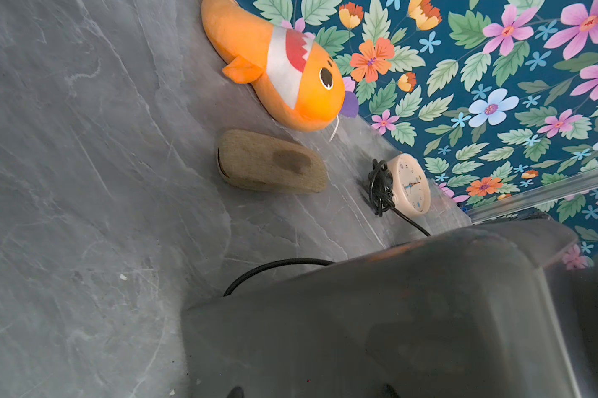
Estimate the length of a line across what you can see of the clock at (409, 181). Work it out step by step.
True span ≈ 13.1 cm
Edge pixels: (404, 153), (415, 216)
Apparent span = √((415 − 404)² + (216 − 153)²) = 64 px
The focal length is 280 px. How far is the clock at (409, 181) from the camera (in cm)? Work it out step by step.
Depth = focal length × true span / apparent span = 280 × 13.1 / 64 = 57.3 cm
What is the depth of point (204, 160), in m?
0.321
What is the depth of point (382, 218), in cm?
53.6
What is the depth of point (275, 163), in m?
0.342
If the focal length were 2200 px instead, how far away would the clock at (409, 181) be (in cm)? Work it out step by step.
Depth = focal length × true span / apparent span = 2200 × 13.1 / 64 = 450.3 cm
